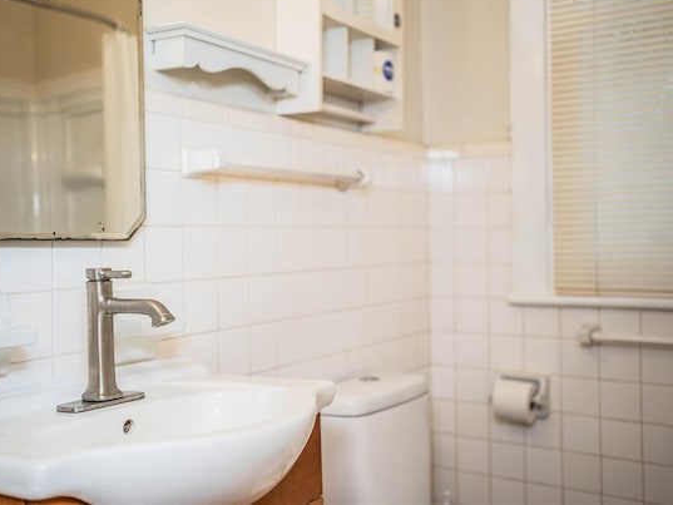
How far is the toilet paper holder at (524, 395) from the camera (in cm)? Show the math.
Opposite edges: (491, 398), (549, 398)
Physical size: about 18.5 cm
Apparent size = 549 - 491 = 58 px
Focal length: about 790 px
Depth = focal length * physical size / apparent size = 790 * 18.5 / 58 = 252.0 cm
